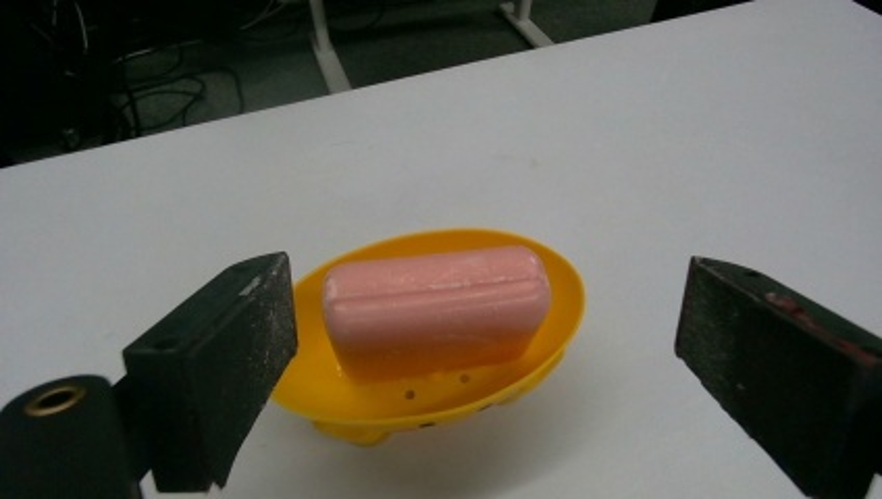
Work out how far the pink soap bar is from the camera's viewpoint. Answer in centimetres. It's roughly 14.9 centimetres from the lens.
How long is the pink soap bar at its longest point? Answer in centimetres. That's around 7.5 centimetres.
